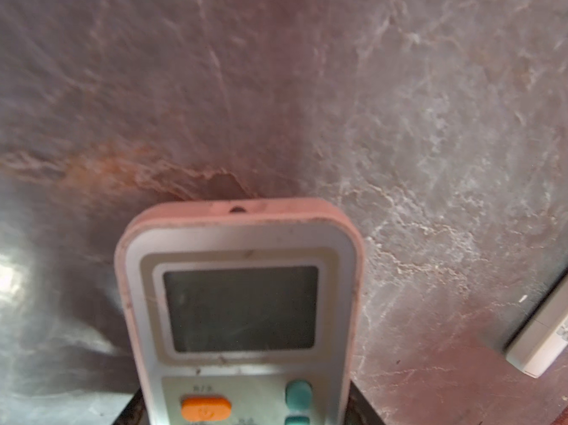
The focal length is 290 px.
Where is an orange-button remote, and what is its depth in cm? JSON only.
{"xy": [199, 407], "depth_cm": 7.2}
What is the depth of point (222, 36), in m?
0.07
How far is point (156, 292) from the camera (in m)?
0.06
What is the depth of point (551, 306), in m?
0.21
